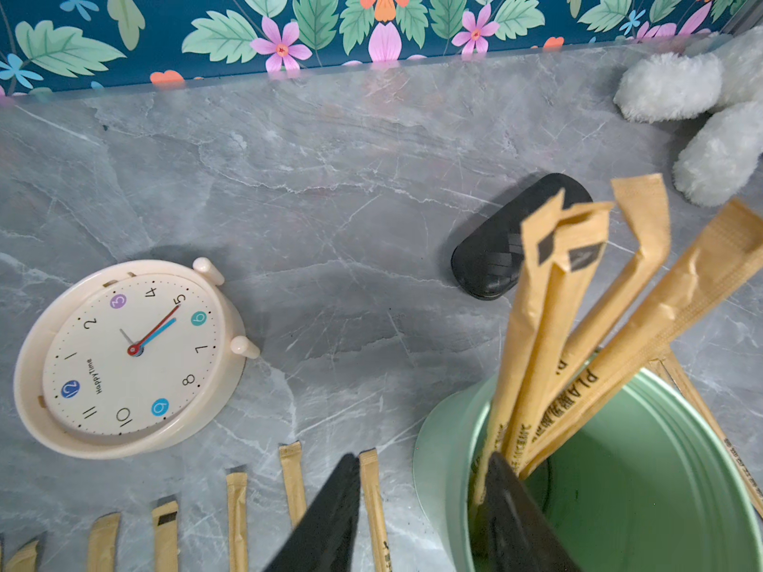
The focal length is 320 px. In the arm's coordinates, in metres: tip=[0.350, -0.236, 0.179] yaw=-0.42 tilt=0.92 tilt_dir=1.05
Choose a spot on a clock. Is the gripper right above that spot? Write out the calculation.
Clock: at (128, 355)
Where the gripper would land: (400, 457)
Error right in the image ≈ -0.189 m
Error up in the image ≈ 0.060 m
Image right, in the arm's axes = (cos(yaw), sin(yaw)) = (cos(-0.42), sin(-0.42)) = (0.913, -0.408)
Image up, in the arm's axes = (-sin(yaw), cos(yaw)) = (0.408, 0.913)
Move = error right × image right + error up × image up = -0.189 × (0.913, -0.408) + 0.060 × (0.408, 0.913) = (-0.148, 0.132) m
New position = tip + move = (0.350, -0.236) + (-0.148, 0.132) = (0.202, -0.104) m
Length of the move = √((-0.148)² + 0.132²) = 0.198 m
Lined up (within 0.02 m)? 0.198 ≥ 0.02, so no
